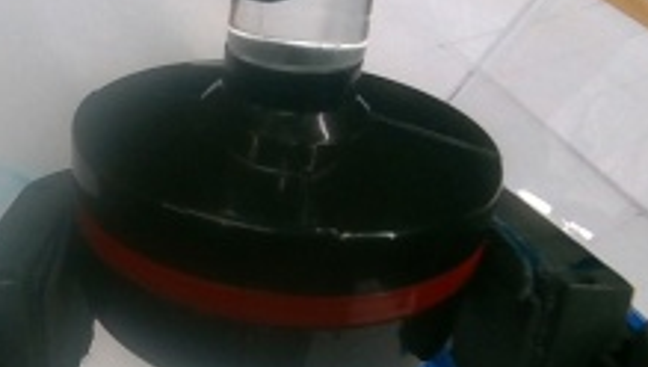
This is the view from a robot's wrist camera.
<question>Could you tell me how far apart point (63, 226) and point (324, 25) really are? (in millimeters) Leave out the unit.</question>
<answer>41</answer>
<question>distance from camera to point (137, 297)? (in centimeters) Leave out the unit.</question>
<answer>7.6</answer>
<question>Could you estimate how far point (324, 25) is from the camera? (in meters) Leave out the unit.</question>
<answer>0.076</answer>
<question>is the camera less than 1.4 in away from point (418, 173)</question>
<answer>No</answer>
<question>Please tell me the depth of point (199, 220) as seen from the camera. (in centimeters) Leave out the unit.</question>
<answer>7.0</answer>
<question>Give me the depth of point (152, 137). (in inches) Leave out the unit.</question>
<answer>3.1</answer>
